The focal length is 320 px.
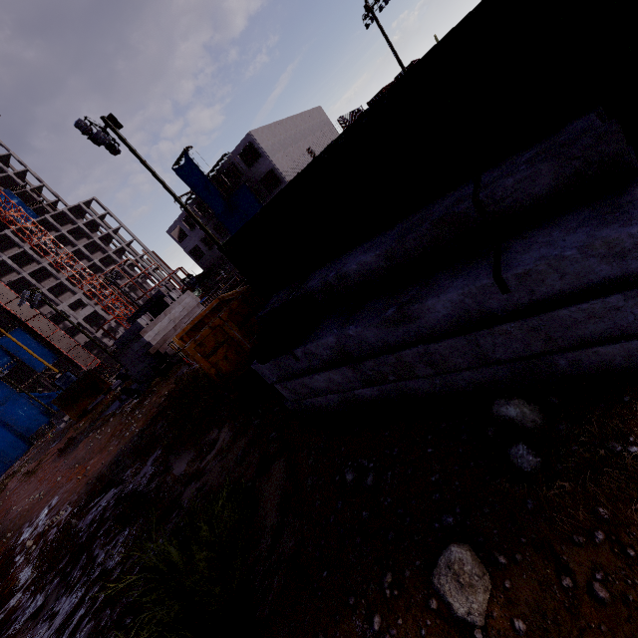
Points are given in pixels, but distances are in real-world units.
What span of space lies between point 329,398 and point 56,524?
10.4m

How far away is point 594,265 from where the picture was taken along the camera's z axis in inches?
77.1

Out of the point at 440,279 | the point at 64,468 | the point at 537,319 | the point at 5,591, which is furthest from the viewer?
the point at 64,468

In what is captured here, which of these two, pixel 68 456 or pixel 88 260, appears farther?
pixel 88 260

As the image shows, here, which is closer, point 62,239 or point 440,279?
point 440,279

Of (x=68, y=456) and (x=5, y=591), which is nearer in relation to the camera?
(x=5, y=591)

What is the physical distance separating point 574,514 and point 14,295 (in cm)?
7654

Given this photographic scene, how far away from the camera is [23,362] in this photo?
190 feet

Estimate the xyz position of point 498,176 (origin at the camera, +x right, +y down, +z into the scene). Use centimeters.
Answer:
(145, -114, 257)

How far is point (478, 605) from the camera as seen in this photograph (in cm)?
181

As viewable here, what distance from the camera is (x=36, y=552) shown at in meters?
8.62

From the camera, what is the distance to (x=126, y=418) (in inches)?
568

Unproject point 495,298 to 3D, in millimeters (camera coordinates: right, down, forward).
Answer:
(1302, -150, 2348)

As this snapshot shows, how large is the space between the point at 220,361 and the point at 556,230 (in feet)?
18.8

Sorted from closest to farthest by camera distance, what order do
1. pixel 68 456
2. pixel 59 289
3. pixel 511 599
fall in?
pixel 511 599
pixel 68 456
pixel 59 289

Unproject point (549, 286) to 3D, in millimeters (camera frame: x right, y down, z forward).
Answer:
(1550, -218, 2143)

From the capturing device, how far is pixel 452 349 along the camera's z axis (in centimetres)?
275

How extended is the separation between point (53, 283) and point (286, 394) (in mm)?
78682

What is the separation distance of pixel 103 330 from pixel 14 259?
70.9 feet

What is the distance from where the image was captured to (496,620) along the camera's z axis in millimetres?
1764

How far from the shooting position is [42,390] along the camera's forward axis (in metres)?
59.0

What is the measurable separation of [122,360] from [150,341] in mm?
3677

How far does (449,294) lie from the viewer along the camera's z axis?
2.48 m
